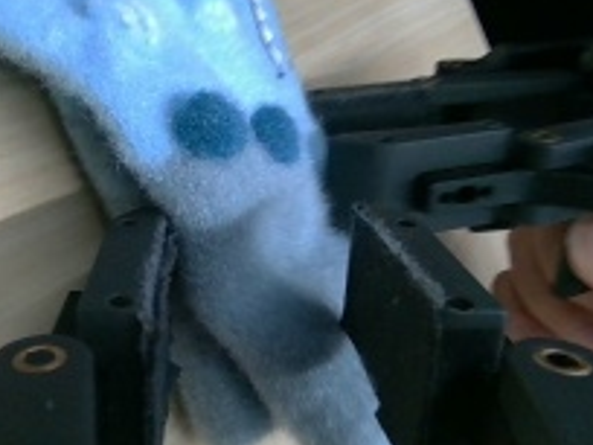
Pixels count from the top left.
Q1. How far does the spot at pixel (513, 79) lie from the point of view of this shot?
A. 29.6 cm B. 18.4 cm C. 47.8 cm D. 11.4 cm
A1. B

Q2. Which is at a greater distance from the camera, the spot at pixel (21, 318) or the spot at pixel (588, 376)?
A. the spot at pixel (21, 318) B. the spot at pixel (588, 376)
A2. A

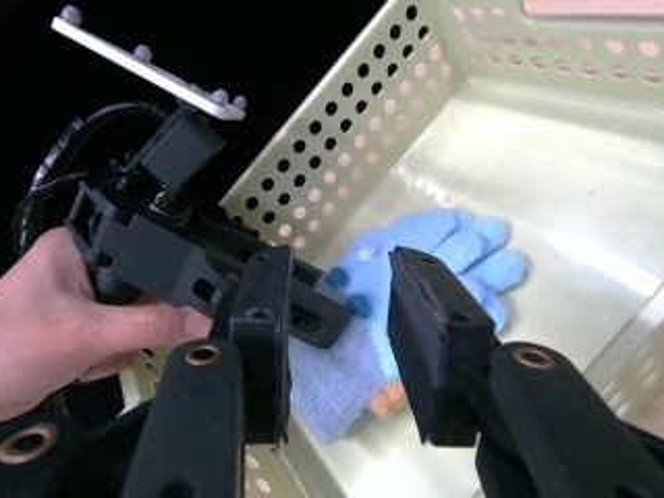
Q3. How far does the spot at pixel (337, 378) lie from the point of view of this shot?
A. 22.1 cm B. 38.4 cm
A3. A

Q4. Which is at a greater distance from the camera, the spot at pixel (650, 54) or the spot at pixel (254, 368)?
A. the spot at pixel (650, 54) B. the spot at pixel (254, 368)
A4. A

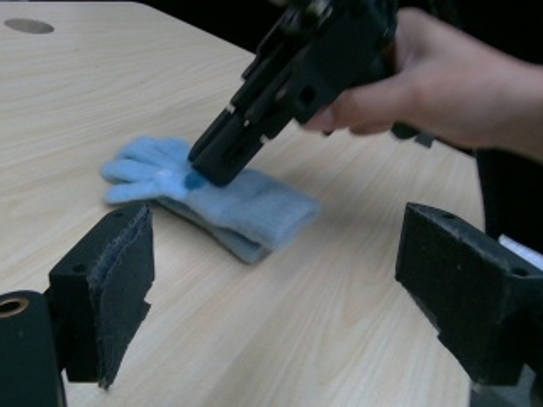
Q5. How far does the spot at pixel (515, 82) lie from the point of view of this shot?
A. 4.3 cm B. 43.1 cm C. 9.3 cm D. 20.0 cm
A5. D

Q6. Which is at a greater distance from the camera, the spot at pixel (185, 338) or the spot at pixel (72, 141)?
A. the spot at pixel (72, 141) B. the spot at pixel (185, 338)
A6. A

